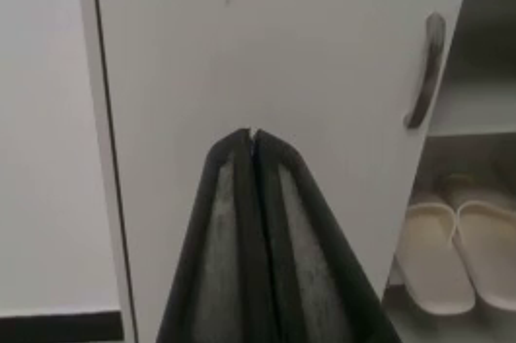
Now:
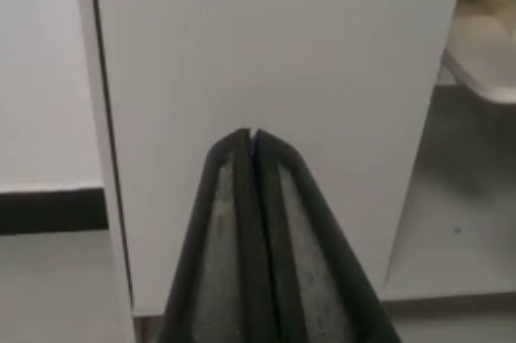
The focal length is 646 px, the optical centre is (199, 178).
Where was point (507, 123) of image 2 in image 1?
hidden
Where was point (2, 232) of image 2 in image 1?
[34, 342]
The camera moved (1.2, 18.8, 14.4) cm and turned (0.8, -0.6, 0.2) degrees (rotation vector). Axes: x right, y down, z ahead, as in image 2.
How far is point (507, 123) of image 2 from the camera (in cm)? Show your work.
Match in image 1: hidden, so can't triangulate
Depth ≈ 74.3 cm
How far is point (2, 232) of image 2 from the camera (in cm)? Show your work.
Match in image 1: (34, 342)
Lens distortion: small
Corrected for the turn = (34, 342) rotated by (-0.8, 0.6, -0.2) degrees = (41, 352)
Shift in y = 352 - 232 = 120 px
Pixels from centre = 352 - 178 = 174 px
Depth = (focal length × move down - pixels from centre × move ahead) / shift = (646 × 18.8 - 174 × 14.4) / 120 = (12144.8 - 2505.6) / 120 = 9639.2 / 120 = 80.3 cm
